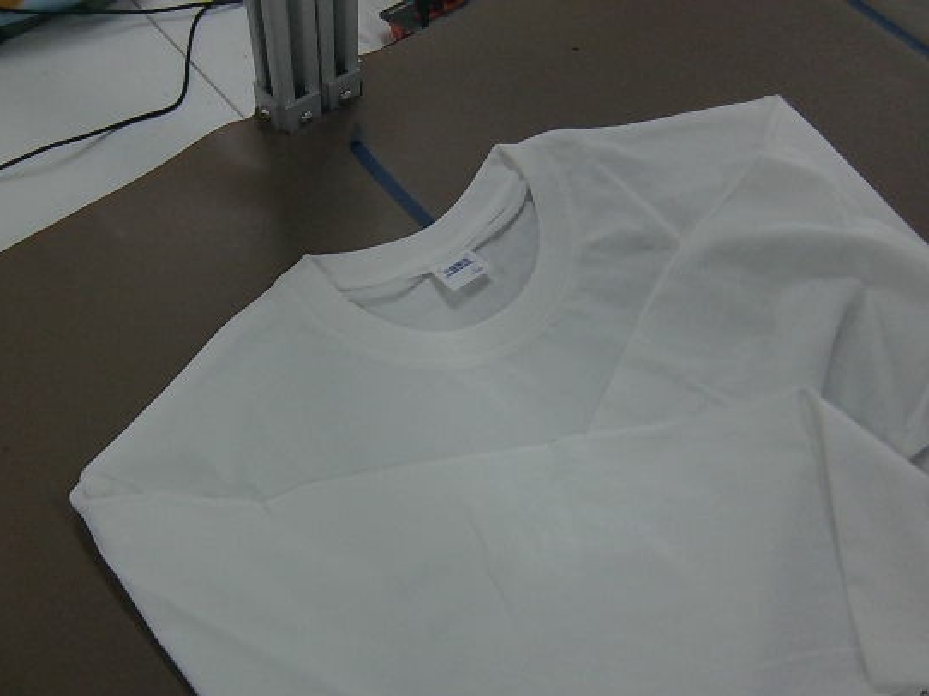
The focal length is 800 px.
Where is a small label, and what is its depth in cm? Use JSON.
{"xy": [470, 266], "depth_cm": 47.5}
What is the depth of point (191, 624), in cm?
38.4
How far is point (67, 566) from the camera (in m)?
0.40
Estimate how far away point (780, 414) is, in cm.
44.0
